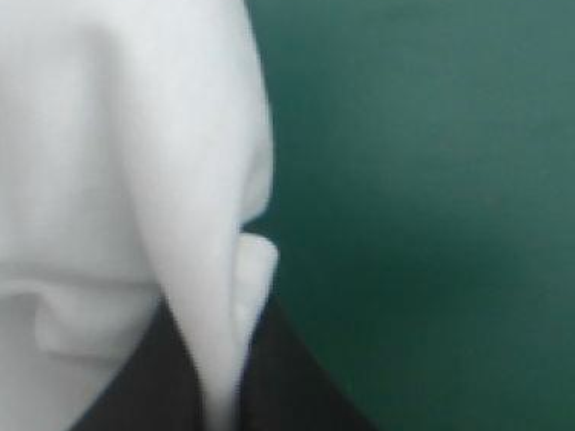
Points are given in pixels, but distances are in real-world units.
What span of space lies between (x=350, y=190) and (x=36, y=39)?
6.9cm

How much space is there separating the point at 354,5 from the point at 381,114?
0.073 ft

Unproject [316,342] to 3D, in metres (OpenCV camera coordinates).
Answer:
(0.006, 0.026, 0.164)

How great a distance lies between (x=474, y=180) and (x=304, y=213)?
0.113ft

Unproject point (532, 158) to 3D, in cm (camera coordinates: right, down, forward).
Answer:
(4.8, -1.2, 15.7)

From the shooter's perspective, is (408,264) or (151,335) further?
(408,264)

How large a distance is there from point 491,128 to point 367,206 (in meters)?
0.029

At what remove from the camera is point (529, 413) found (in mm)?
170

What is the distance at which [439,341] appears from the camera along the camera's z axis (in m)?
0.166

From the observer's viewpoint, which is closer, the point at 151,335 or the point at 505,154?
the point at 151,335

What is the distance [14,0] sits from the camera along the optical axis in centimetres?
13.4

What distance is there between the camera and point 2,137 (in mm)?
137

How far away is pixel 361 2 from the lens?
0.147 m

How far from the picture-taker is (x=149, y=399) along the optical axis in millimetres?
85

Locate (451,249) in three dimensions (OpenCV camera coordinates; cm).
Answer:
(3.3, 0.7, 16.1)

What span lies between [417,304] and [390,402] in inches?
0.87

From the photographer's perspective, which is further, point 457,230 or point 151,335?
point 457,230

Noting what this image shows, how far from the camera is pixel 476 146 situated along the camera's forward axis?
0.156 m

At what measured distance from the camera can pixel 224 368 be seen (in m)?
0.097

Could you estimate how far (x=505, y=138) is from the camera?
156 millimetres

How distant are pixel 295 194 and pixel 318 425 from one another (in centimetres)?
7.9
